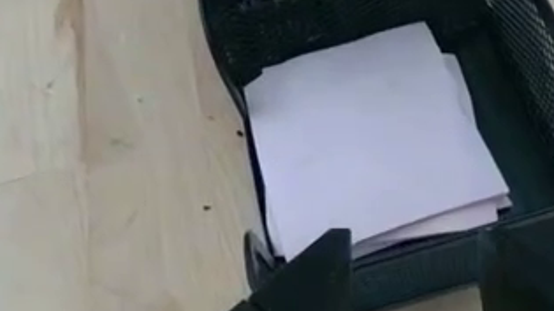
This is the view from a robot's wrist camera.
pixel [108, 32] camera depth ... 264 millimeters
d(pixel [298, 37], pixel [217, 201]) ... 67 millimeters
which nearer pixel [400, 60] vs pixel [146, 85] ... pixel [400, 60]
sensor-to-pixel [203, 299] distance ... 194 millimeters
